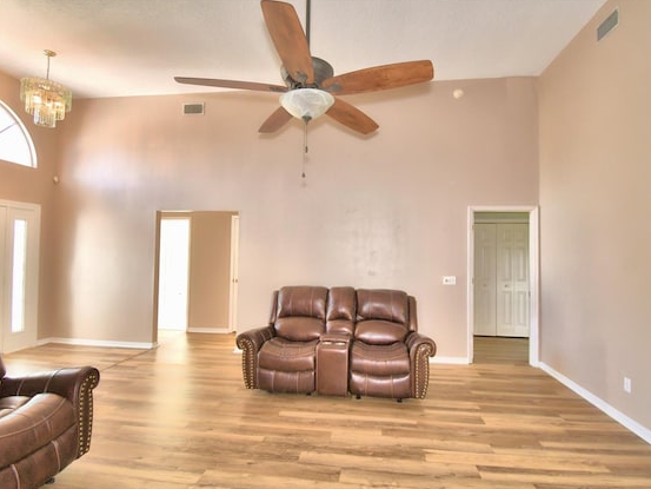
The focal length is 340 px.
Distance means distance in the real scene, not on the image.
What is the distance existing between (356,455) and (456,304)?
270 cm

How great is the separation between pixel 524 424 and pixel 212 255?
535cm

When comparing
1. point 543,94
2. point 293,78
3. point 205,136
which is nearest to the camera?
point 293,78

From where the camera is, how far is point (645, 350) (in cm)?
256

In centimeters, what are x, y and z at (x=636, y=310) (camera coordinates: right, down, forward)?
(250, 53, 266)

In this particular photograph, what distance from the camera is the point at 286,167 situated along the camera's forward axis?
4.86 m

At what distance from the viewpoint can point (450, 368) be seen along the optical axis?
425 cm

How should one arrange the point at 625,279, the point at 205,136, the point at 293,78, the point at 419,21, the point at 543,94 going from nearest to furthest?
the point at 293,78 < the point at 625,279 < the point at 419,21 < the point at 543,94 < the point at 205,136

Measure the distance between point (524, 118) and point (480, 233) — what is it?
2201 millimetres

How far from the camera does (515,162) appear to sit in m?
4.42

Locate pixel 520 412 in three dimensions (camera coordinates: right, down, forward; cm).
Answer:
(175, 150, 299)

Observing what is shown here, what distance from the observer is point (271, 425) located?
2767mm

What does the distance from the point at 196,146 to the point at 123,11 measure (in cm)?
190

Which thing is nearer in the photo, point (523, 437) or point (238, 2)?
point (523, 437)

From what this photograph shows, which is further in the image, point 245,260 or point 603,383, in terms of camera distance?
point 245,260

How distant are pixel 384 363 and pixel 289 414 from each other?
0.97 metres

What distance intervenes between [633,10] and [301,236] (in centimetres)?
397

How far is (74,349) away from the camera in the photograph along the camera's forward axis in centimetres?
499

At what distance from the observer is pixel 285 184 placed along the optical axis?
485 cm

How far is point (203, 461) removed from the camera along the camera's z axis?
90.0 inches

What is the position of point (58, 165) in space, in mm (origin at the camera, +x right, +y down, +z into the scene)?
(-4128, -1222, 5405)

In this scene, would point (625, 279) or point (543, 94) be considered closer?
point (625, 279)

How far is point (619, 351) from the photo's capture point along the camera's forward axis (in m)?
2.86
